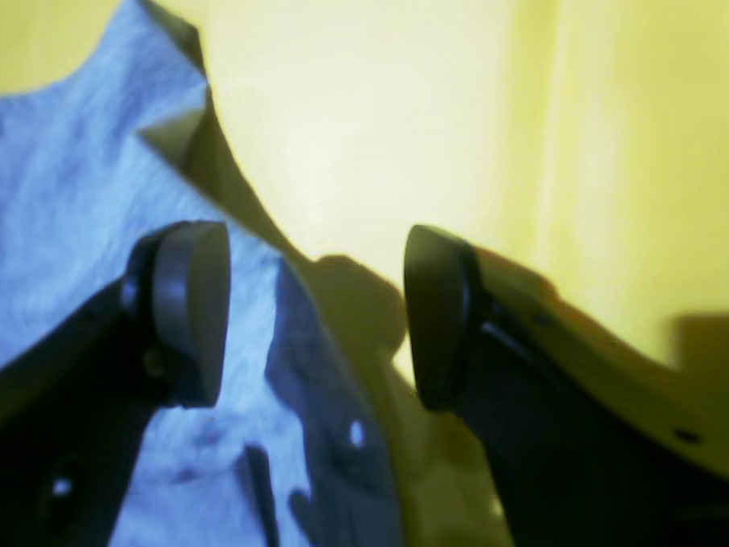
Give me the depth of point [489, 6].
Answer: 14.4 cm
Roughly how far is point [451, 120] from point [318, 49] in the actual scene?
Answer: 5.9 cm
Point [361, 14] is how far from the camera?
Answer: 15.8 cm
